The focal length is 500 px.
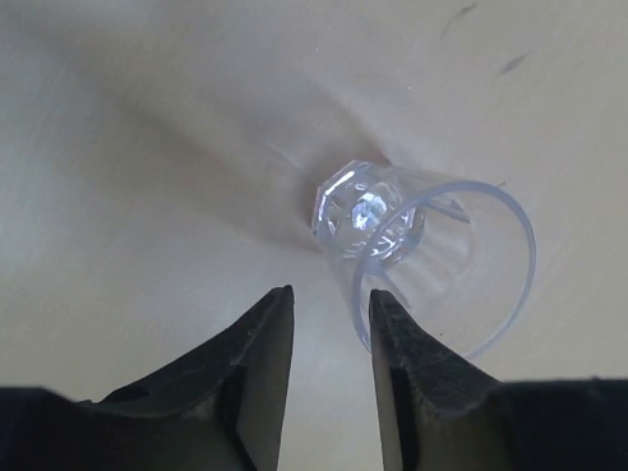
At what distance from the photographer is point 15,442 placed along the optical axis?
34 mm

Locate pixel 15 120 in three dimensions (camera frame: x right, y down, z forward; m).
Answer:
(-0.093, -0.036, 0.164)

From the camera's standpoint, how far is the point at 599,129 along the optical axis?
0.238 metres

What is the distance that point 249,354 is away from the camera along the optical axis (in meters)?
0.095

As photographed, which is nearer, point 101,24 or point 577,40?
point 101,24

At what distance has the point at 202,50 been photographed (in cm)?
17.3

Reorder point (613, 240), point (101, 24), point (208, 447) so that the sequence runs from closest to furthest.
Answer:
point (208, 447), point (101, 24), point (613, 240)

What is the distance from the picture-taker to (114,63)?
6.54 inches

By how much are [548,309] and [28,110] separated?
0.850ft

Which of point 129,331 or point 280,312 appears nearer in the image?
point 280,312

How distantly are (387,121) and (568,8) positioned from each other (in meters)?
0.097

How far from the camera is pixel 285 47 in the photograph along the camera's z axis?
180 millimetres

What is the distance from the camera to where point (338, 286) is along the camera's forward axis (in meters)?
0.222

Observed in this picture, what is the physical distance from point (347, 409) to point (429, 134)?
0.459ft

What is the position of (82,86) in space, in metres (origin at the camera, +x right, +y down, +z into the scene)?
(-0.074, -0.048, 0.166)

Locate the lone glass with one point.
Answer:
[411, 245]

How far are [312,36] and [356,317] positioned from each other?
0.397 ft

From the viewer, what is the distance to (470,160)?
221 mm
